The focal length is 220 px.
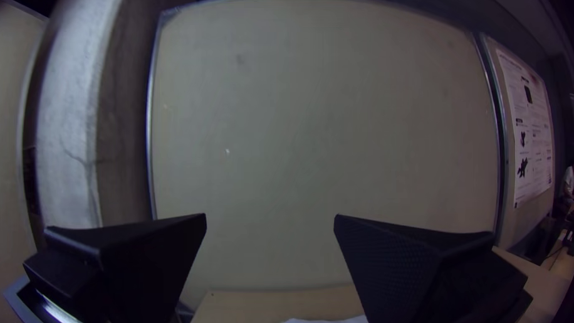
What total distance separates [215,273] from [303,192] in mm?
400

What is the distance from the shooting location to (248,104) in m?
0.627

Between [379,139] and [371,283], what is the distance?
64.0 cm

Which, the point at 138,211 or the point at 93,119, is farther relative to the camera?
the point at 138,211

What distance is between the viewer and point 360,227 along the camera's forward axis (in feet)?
0.273

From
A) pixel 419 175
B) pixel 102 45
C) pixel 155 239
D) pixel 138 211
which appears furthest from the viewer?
pixel 419 175

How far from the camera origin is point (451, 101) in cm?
65.2

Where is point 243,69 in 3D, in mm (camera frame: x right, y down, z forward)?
(-132, -289, 625)

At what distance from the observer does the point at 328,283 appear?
2.113 feet

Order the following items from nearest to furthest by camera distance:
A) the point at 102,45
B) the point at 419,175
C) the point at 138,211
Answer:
the point at 102,45
the point at 138,211
the point at 419,175

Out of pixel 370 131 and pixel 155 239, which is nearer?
pixel 155 239

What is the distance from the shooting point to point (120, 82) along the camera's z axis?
48.8cm

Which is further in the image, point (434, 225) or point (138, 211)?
point (434, 225)

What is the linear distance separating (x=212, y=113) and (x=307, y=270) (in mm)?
581

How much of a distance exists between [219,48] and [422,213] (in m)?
0.898

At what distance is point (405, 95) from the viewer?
0.645 m

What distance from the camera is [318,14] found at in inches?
24.93

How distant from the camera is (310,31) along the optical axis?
2.076 feet

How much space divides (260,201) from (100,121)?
52.8 centimetres

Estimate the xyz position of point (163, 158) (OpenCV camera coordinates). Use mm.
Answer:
(-394, -9, 618)

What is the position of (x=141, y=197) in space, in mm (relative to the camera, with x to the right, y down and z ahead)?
(-480, 121, 595)

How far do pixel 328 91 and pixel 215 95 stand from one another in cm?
34.7

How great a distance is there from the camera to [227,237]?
63.1 cm
